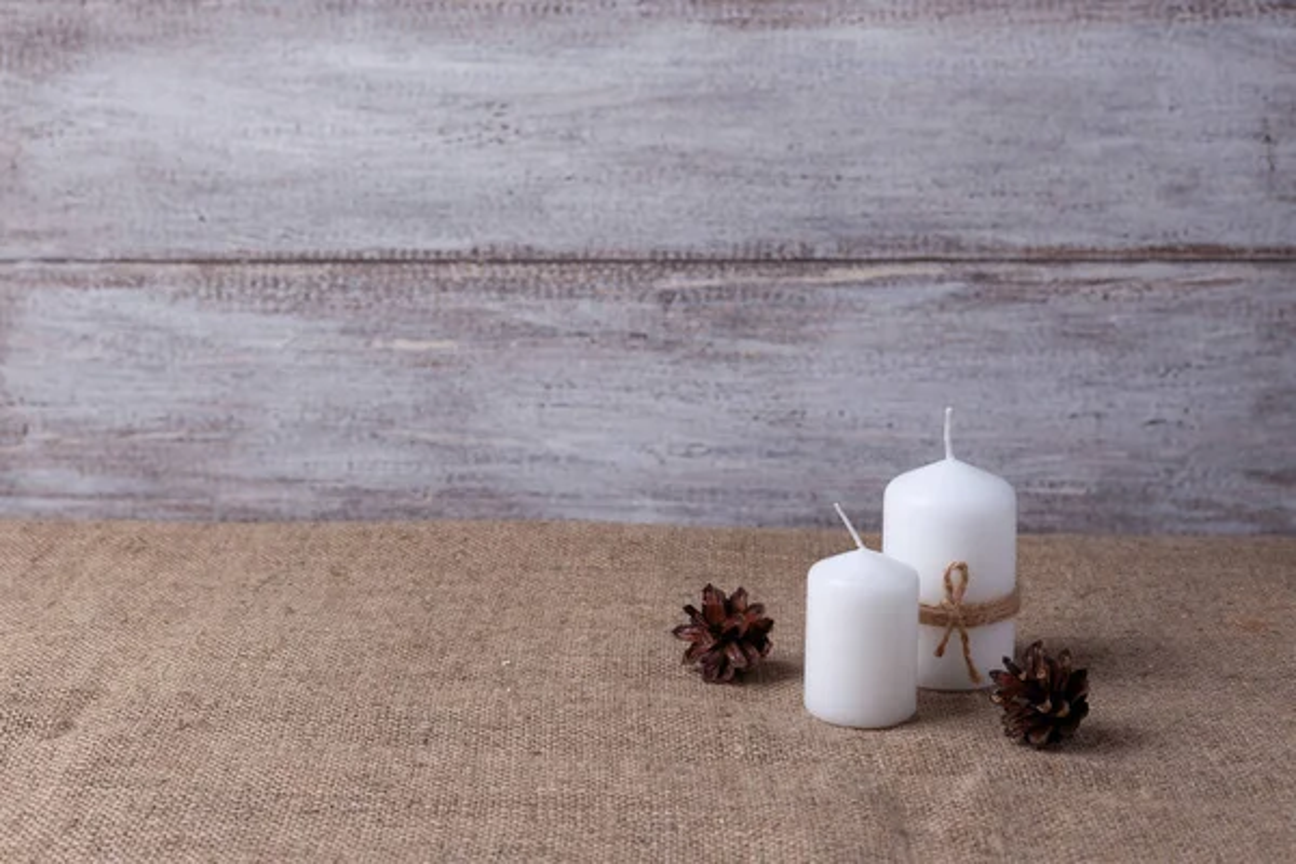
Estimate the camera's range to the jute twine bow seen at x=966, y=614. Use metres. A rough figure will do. ~1.20 metres
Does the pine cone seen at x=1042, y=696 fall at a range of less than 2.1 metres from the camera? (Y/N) Y
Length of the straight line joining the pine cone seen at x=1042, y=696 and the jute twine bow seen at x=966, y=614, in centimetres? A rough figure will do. ~7 centimetres
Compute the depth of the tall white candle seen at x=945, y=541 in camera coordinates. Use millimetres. ~1204 millimetres
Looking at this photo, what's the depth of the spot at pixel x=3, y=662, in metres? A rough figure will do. ~1.24 metres
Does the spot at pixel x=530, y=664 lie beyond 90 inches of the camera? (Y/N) N
